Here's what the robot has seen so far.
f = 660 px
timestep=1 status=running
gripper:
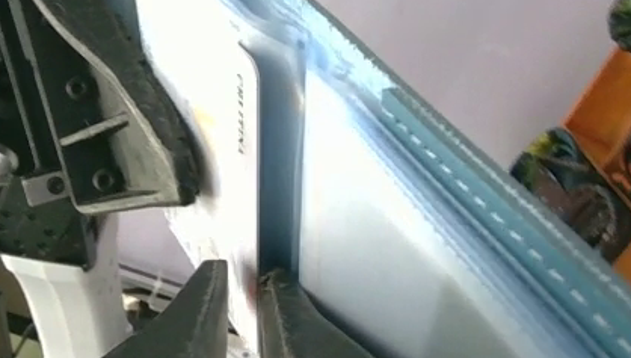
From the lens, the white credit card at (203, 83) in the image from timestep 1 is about 13cm away.
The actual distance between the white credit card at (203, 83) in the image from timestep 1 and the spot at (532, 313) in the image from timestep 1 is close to 8cm.
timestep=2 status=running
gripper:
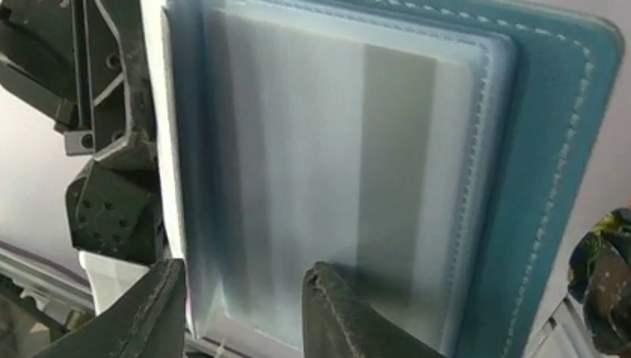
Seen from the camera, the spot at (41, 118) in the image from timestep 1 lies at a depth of 21cm.
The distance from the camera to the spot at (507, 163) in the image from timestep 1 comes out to 75cm.
